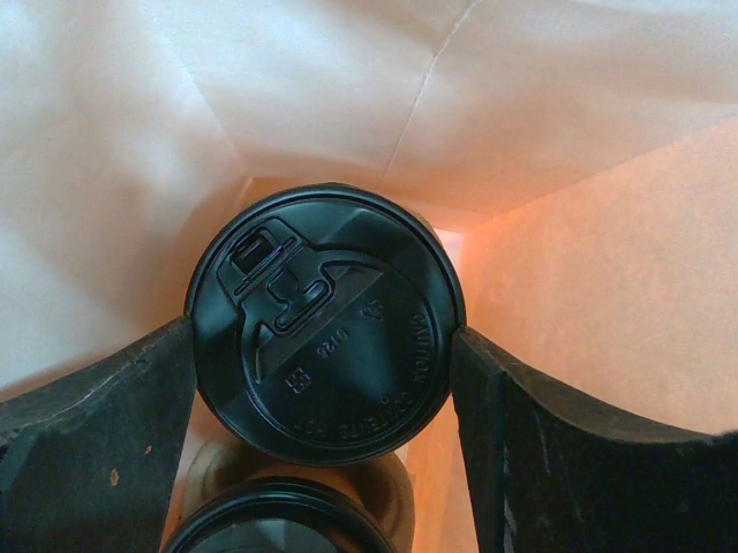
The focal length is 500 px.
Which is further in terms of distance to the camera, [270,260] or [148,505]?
[270,260]

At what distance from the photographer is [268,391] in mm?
141

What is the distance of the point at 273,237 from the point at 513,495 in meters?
0.09

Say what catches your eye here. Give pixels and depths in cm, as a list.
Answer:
- takeout coffee (324,304): 14.2 cm

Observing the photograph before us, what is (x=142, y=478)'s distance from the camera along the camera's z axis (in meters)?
0.10

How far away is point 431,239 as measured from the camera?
14.3 cm

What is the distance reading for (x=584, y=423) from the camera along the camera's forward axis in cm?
7.5

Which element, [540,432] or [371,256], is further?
[371,256]

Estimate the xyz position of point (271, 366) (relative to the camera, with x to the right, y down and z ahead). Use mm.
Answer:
(-28, 26, 141)

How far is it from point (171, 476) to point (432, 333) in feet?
0.26

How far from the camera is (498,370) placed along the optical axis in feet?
0.34

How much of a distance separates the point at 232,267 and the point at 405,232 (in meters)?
0.05

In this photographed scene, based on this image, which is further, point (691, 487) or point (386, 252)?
point (386, 252)

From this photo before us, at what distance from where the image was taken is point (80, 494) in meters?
0.08

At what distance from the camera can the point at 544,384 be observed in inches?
3.84

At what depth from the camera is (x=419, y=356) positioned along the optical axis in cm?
14.2

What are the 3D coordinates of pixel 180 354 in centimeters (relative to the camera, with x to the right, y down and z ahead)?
(-5.0, 2.1, 12.8)

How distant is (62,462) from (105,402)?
15 mm
